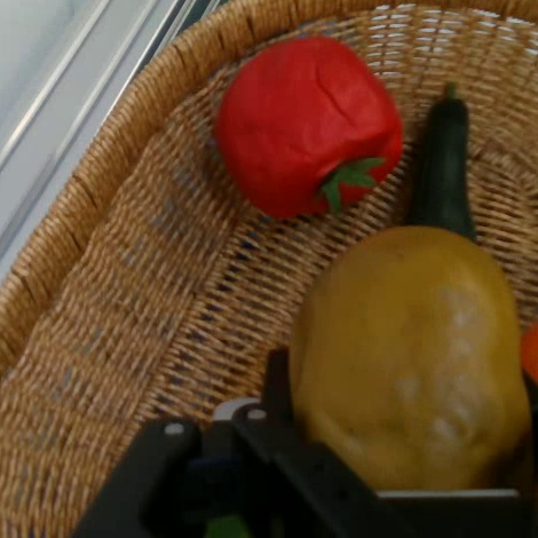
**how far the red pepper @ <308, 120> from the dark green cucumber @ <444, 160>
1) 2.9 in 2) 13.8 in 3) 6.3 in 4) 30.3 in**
1)

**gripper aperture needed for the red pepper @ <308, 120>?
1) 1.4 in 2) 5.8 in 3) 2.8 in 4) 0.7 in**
3)

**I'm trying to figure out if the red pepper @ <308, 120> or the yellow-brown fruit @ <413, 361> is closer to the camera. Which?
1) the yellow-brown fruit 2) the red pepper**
1)

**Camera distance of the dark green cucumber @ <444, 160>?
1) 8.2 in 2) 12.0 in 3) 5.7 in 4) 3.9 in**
2)

